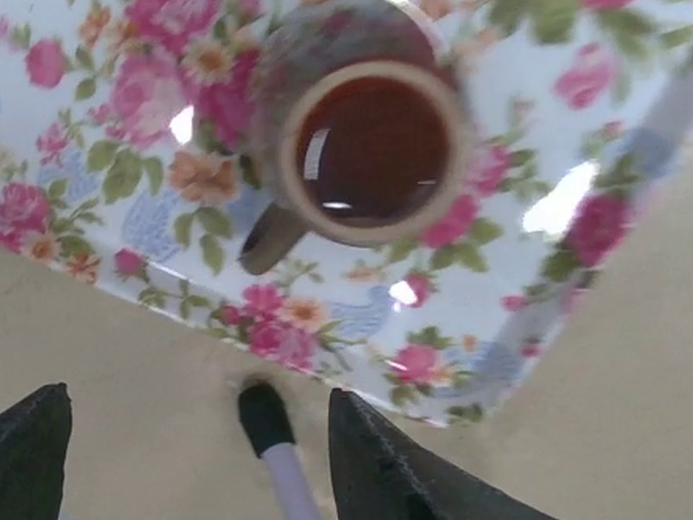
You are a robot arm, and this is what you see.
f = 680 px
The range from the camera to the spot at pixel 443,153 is 6.0 inches.
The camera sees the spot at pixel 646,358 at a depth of 11.0 inches.
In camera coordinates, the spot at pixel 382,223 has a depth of 6.2 inches.
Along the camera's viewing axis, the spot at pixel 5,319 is 10.2 inches out.
